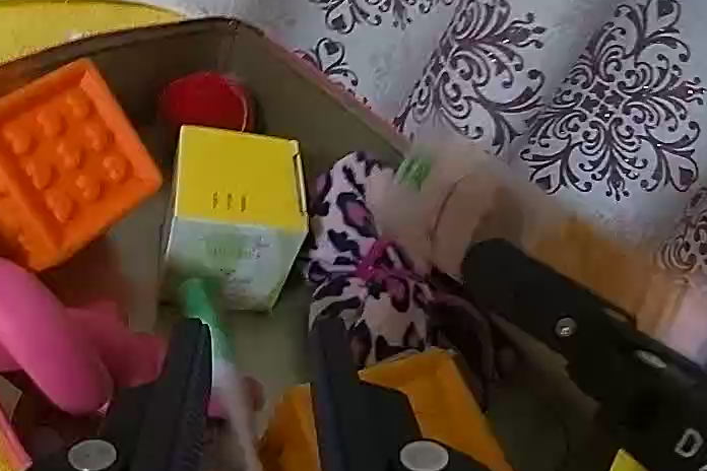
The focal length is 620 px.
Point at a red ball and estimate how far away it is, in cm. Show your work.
Position in the image: (207, 104)
Endpoints: (160, 98), (251, 101)
Size in the image = √((251 - 160)² + (101 - 98)²) = 91 px
Actual size ≈ 4.1 cm
Depth = focal length · actual size / size in the image = 620 · 4.1 / 91 = 27.9 cm
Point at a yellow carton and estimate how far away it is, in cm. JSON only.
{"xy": [238, 213], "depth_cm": 20.1}
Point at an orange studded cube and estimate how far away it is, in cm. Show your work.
Position in the image: (50, 162)
Endpoints: (2, 96), (93, 242)
Size in the image = √((93 - 2)² + (242 - 96)²) = 172 px
Actual size ≈ 5.5 cm
Depth = focal length · actual size / size in the image = 620 · 5.5 / 172 = 19.8 cm
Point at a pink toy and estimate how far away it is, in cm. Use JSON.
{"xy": [40, 340], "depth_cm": 12.7}
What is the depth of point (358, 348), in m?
0.204
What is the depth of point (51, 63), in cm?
24.0
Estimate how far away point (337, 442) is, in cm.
8.3
